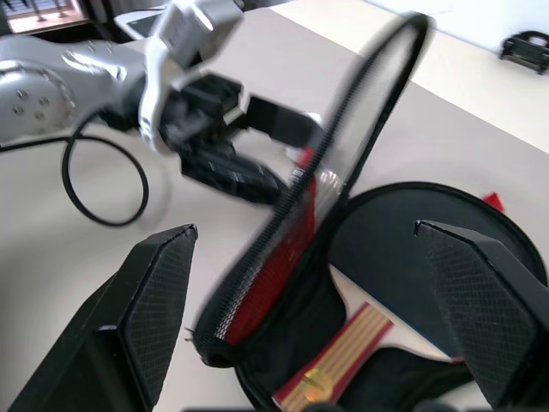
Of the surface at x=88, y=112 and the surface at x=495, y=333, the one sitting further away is the surface at x=88, y=112.
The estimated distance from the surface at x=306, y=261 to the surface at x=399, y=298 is 79 millimeters.
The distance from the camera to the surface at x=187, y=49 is 204 millimeters.
